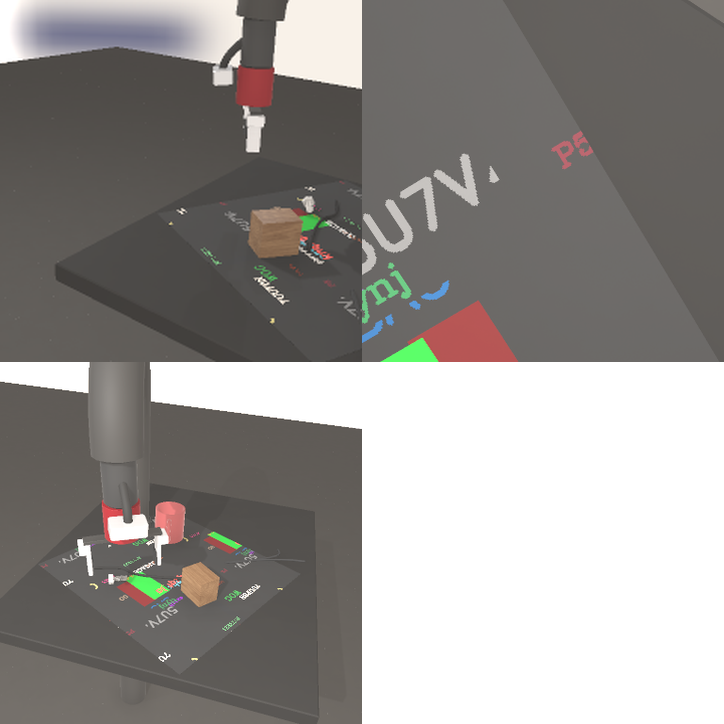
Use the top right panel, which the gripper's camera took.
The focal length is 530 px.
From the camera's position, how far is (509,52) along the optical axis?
215mm

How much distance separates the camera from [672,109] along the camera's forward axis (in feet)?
0.70

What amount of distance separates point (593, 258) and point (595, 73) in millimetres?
76

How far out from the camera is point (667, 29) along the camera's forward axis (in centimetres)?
20.9

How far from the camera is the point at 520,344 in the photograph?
231mm

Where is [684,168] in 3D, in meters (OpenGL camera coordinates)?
(0.058, 0.005, -0.215)

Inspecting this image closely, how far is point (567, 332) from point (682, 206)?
7.2 centimetres

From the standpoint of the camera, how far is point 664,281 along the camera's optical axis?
8.73 inches

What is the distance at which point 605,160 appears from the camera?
0.22 m

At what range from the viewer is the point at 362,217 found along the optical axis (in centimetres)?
22.9

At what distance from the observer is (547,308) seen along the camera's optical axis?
8.97 inches

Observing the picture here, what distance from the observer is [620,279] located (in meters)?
0.22

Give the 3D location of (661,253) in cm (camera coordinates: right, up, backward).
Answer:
(4.9, -3.1, -22.1)

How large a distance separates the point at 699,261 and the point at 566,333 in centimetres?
6.4

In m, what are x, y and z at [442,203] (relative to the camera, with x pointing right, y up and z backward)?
(-0.041, -0.009, -0.225)
